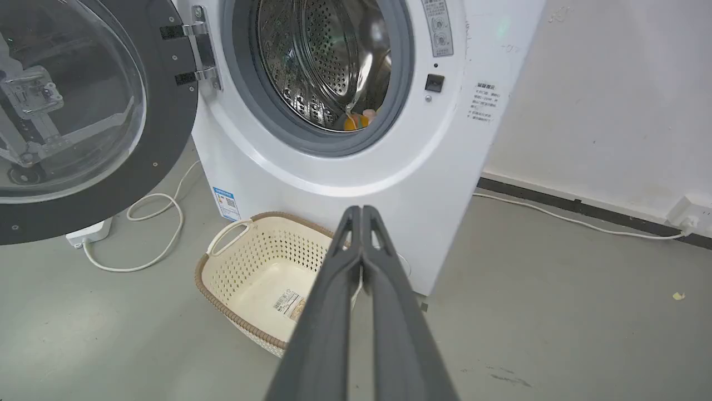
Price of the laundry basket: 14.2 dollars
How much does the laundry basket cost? The laundry basket costs 14.2 dollars.
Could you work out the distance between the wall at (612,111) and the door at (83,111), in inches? Just about 45.2 inches.
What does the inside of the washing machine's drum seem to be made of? Shiny metal
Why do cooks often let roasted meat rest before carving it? Resting helps the meat hold on to more of its juices when it is cut.
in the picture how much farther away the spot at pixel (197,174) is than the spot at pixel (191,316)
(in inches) Roughly 16.4 inches farther from the camera.
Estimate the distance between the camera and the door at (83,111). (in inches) It's roughly 13.9 inches from the lens.
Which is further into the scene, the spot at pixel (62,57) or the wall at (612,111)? It's the wall at (612,111).
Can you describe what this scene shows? A white front-loading washing machine stands on a grey floor beside a pale wall, and a cream basket sits on the floor in front of it. The dark jaws of a gripper reach in from the bottom of the view. White cables run along the floor on both sides of the machine.
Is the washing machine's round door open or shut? The door is wide open, swung out to the left.
